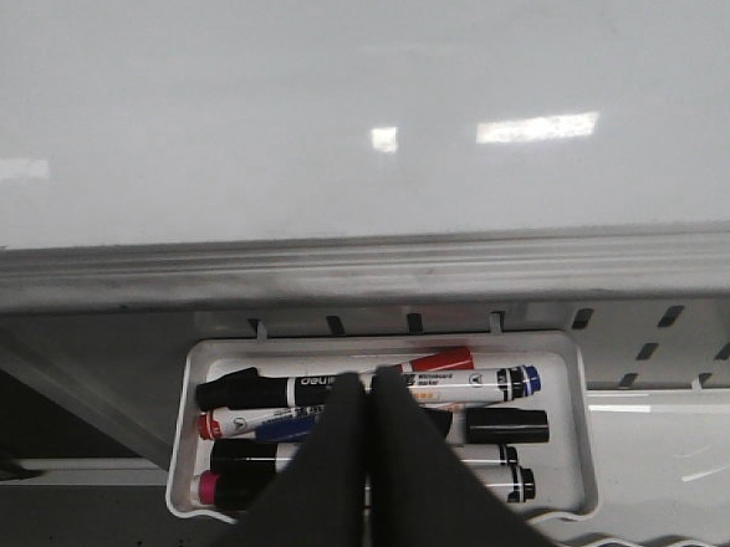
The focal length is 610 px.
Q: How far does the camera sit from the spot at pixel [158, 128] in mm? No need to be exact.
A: 168
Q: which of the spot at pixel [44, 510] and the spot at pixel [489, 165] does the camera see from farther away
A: spot at pixel [44, 510]
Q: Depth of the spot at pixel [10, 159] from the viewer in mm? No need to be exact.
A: 178
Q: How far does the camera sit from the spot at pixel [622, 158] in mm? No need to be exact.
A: 154
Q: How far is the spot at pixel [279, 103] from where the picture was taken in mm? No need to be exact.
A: 162
